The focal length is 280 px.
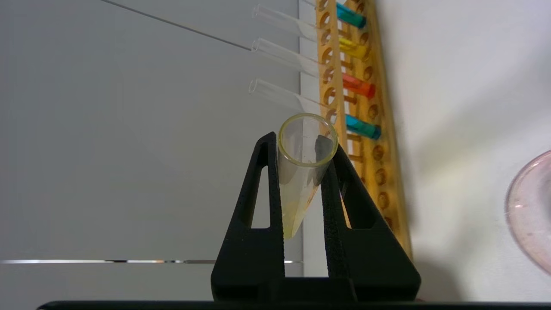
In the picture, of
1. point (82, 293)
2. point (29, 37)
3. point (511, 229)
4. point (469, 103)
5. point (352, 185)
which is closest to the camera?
point (352, 185)

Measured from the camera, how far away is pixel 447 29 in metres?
0.305

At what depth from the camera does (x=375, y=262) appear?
7.1 cm

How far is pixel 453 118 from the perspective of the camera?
0.930ft

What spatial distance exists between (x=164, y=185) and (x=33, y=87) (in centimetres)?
21.7

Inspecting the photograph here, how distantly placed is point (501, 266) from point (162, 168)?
0.412 meters

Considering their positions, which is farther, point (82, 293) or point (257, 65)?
point (257, 65)

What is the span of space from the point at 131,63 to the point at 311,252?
16.81 inches

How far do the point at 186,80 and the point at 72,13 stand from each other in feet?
0.625

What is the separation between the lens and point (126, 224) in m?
0.379

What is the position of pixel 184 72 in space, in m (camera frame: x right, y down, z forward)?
(-0.153, -0.140, 0.481)

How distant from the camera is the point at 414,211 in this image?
1.003 ft

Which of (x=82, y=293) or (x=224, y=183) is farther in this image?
(x=224, y=183)

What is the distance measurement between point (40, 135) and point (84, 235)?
0.145 m

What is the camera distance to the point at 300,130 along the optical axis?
0.388ft

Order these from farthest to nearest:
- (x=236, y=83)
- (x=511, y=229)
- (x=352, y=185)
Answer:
(x=236, y=83) → (x=511, y=229) → (x=352, y=185)

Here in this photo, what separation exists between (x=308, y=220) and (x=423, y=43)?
31.6 cm

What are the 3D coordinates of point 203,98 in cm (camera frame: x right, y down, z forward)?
(-12.1, -9.5, 48.4)

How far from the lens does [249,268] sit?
2.78 inches

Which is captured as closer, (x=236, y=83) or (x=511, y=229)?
(x=511, y=229)

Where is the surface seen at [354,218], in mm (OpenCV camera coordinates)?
(28, 23, 95)

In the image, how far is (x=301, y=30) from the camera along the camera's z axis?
0.626 metres

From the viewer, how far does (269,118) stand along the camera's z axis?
21.03 inches
